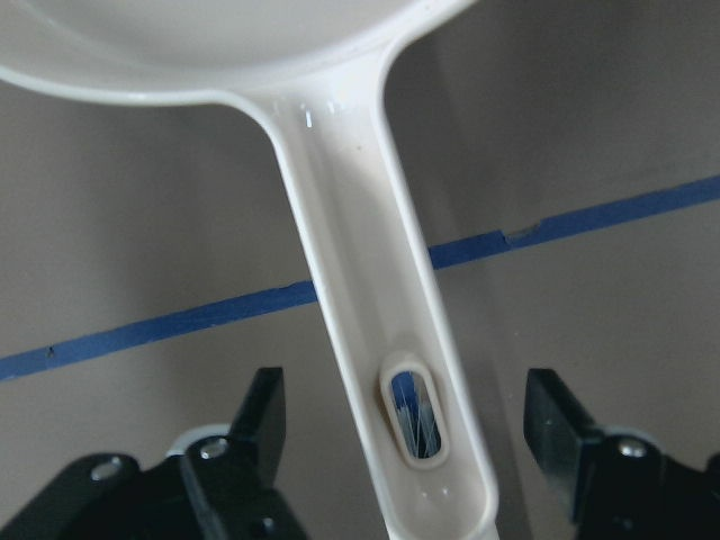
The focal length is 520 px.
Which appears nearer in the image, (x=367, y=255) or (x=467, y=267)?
(x=367, y=255)

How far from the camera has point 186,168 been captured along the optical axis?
200 mm

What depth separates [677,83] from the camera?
8.06 inches

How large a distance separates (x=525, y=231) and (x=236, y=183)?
0.117 metres

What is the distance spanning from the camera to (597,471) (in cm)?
10.2

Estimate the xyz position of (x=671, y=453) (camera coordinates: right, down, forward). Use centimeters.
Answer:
(13.7, 8.3, 23.1)

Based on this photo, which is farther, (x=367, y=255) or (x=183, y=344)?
(x=183, y=344)

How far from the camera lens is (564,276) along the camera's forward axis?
21.5 centimetres

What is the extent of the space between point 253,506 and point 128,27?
16.7 cm

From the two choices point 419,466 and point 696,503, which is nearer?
point 696,503

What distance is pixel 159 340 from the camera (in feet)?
0.690

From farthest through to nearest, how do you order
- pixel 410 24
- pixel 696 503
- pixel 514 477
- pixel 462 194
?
pixel 514 477, pixel 462 194, pixel 410 24, pixel 696 503

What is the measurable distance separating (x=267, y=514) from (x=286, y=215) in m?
0.136

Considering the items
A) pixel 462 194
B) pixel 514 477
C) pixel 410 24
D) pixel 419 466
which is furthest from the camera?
pixel 514 477

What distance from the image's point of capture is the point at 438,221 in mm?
208

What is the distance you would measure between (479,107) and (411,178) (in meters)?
0.038

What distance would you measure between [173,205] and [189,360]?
6.3cm

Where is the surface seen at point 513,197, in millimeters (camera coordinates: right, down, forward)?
(60, -29, 209)

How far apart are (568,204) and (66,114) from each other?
19.7 cm

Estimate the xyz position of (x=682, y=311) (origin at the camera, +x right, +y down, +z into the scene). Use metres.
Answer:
(0.135, 0.018, 0.220)

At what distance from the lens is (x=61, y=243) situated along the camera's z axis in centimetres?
20.2

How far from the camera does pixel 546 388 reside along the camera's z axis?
0.429 ft

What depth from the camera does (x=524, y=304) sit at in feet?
0.709
